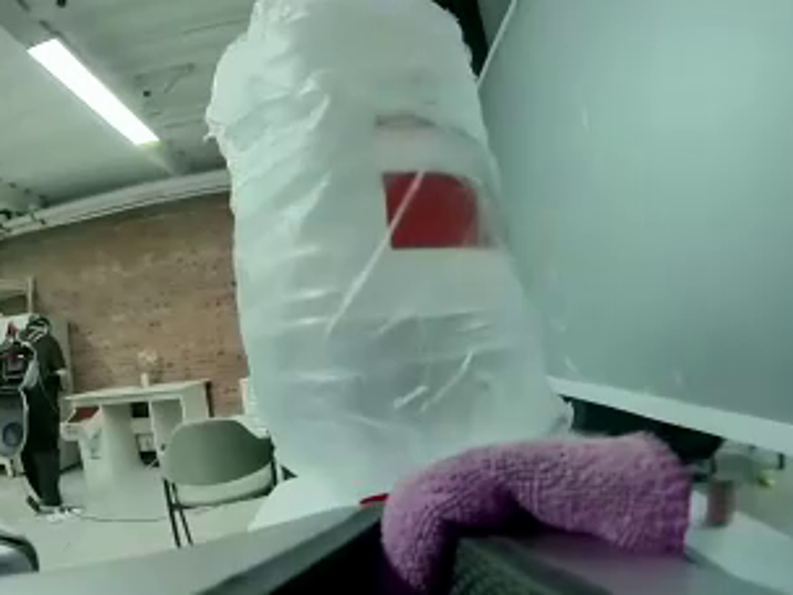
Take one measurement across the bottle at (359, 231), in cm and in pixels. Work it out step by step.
Physical span ~ 20.3 cm
Edges: (236, 265), (496, 194)
Span in pixels = sqrt((496 - 236)**2 + (265 - 194)**2) = 270 px
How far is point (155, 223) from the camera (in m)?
3.348
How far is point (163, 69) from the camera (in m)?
2.104
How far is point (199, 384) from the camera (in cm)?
323.6
